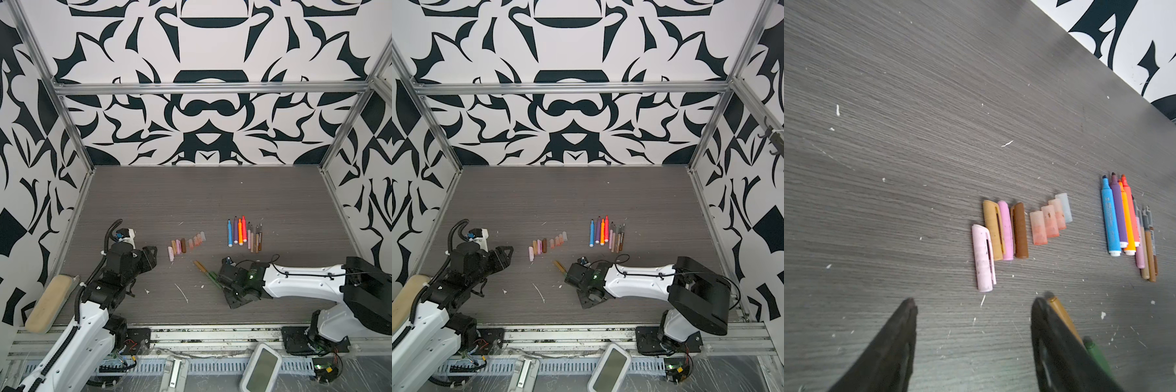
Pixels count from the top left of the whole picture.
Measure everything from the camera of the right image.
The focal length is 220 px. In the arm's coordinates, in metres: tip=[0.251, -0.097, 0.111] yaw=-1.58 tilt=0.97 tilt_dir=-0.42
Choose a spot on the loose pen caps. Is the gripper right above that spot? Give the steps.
Loose pen caps: at (1008, 230)
Going straight down, the gripper lands at: (906, 301)
Error right in the picture ≈ 0.096 m
Error up in the picture ≈ 0.059 m
Picture right, in the arm's axes = (cos(yaw), sin(yaw)) = (cos(-1.58), sin(-1.58)) = (-0.009, -1.000)
Picture up, in the arm's axes = (-sin(yaw), cos(yaw)) = (1.000, -0.009)
Move = error right × picture right + error up × picture up = 0.096 × (-0.009, -1.000) + 0.059 × (1.000, -0.009) = (0.058, -0.097) m
Goal = tip + move = (0.251, -0.097) + (0.058, -0.097) = (0.309, -0.194) m
Distance to move = √(0.058² + (-0.097)²) = 0.113 m
Lined up (within 0.02 m)? 0.113 ≥ 0.02, so no
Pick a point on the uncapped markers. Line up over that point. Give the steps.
Uncapped markers: at (1126, 221)
Going straight down, the gripper lands at: (906, 301)
Error right in the picture ≈ 0.340 m
Error up in the picture ≈ 0.097 m
Picture right, in the arm's axes = (cos(yaw), sin(yaw)) = (cos(-1.58), sin(-1.58)) = (-0.009, -1.000)
Picture up, in the arm's axes = (-sin(yaw), cos(yaw)) = (1.000, -0.009)
Move = error right × picture right + error up × picture up = 0.340 × (-0.009, -1.000) + 0.097 × (1.000, -0.009) = (0.094, -0.341) m
Goal = tip + move = (0.251, -0.097) + (0.094, -0.341) = (0.345, -0.438) m
Distance to move = √(0.094² + (-0.341)²) = 0.354 m
Lined up already (within 0.02 m)? 0.354 ≥ 0.02, so no
